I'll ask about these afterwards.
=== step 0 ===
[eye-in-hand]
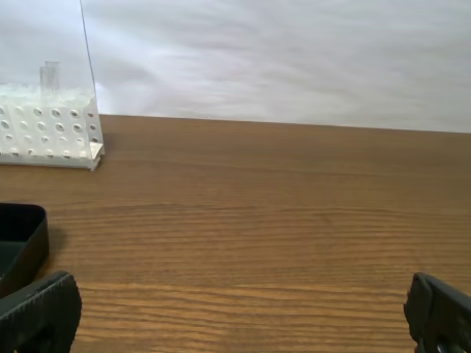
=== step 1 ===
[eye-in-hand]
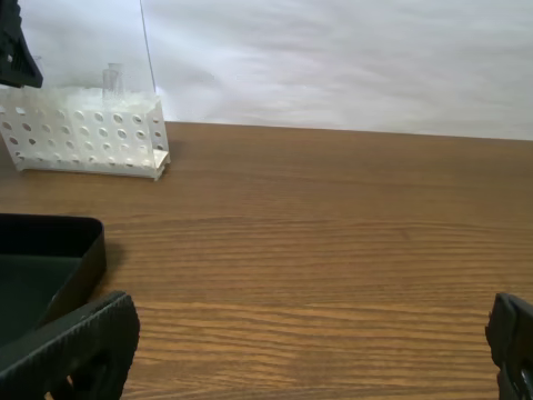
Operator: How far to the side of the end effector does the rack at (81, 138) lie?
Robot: left by 27.8 cm
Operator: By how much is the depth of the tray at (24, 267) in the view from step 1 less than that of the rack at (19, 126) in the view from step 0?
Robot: 9.9 cm
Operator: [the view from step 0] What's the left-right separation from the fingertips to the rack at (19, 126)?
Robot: left by 28.7 cm
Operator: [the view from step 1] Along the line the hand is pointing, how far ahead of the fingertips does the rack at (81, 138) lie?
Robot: about 33.5 cm
